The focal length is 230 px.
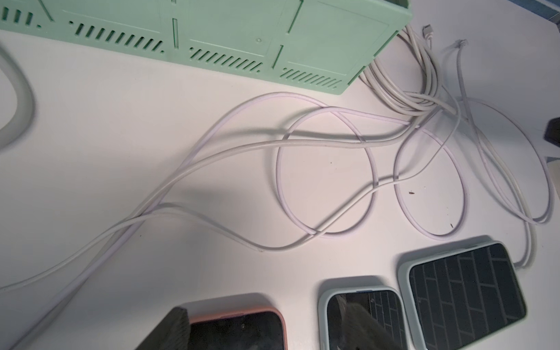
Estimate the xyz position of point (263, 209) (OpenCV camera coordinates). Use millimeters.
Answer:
(-14, 26, 183)

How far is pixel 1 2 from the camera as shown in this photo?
13.4 centimetres

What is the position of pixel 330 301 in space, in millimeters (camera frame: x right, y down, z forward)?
(38, 90, 176)

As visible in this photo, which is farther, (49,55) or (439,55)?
(439,55)

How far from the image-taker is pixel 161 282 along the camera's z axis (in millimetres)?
144

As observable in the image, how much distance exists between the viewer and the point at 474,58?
37.1 cm

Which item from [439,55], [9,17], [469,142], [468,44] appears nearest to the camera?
[9,17]

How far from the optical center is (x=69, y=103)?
15.2 cm

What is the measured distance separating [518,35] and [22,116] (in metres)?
0.707

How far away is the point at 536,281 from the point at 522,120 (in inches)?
8.76

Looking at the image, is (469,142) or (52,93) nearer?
(52,93)

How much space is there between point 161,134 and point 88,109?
5.0 cm

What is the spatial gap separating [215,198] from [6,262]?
12.1cm

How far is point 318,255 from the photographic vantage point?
191 mm

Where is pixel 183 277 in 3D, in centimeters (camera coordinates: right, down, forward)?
(-6.5, 6.5, 14.9)

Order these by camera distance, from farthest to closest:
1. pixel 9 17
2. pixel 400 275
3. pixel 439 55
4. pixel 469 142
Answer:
pixel 439 55 → pixel 469 142 → pixel 400 275 → pixel 9 17

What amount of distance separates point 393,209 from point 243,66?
0.190 m

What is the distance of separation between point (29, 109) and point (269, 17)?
0.170 meters

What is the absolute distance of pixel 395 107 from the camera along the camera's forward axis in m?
0.268

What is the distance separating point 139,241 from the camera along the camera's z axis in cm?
14.6

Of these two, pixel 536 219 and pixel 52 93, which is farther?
pixel 536 219

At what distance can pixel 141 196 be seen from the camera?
153 millimetres

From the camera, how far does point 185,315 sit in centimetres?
8.6
